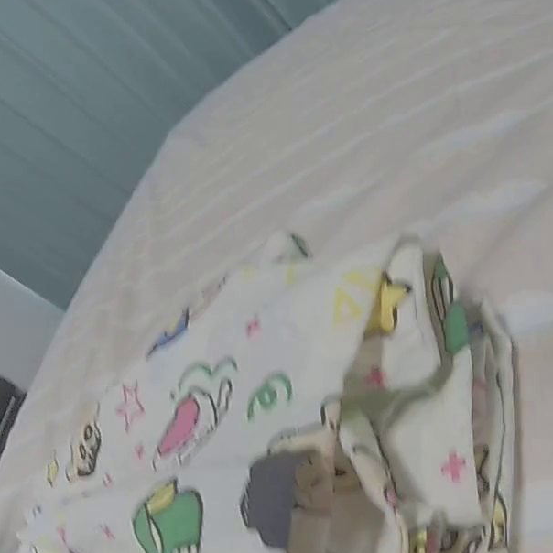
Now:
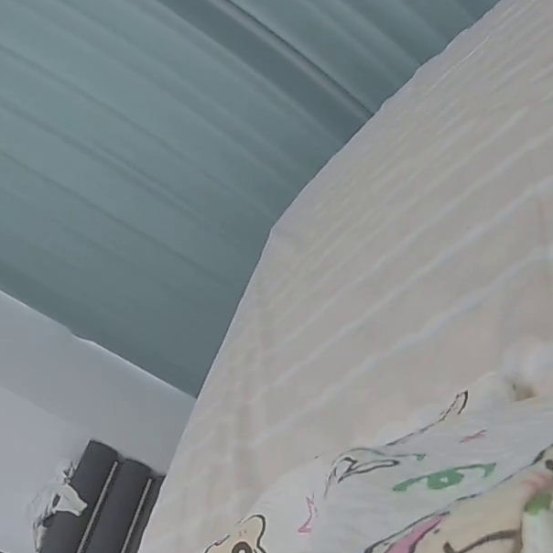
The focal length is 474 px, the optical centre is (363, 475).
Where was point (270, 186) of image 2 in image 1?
[175, 92]
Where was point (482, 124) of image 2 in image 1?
[410, 40]
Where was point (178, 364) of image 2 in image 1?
[52, 275]
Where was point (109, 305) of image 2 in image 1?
out of view
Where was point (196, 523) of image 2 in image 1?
[69, 408]
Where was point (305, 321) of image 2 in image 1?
[202, 208]
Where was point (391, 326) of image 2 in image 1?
[296, 200]
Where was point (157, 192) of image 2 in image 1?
[53, 85]
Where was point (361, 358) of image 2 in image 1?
[261, 230]
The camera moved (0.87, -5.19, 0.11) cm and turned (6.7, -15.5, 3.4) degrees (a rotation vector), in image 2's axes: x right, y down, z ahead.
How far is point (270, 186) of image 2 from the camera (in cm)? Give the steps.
Same point in image 1: (175, 92)
Lens distortion: too large to triangulate
Estimated depth ≈ 147.5 cm
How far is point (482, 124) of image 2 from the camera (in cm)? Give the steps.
Same point in image 1: (410, 40)
Lens distortion: too large to triangulate
Estimated depth ≈ 40.7 cm
